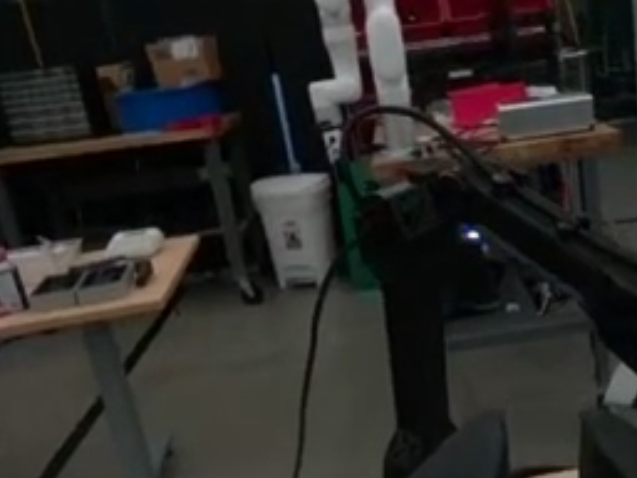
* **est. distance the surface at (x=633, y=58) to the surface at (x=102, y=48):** 134.6 in.
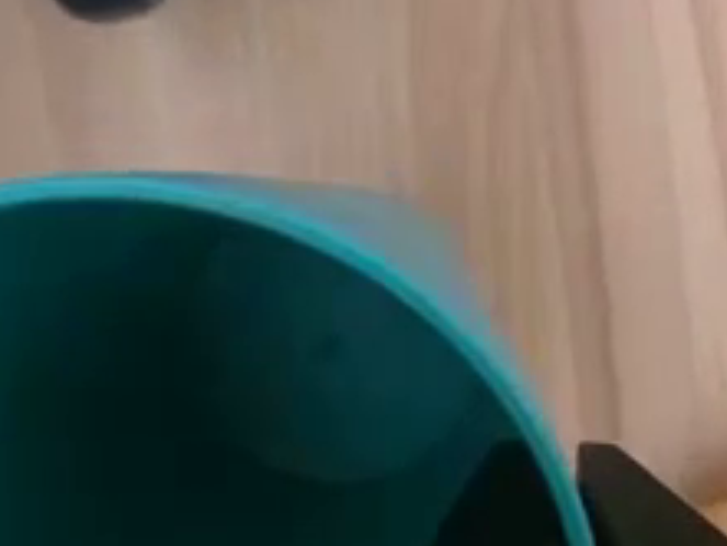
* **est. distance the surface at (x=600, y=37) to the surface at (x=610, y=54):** 0.2 in.
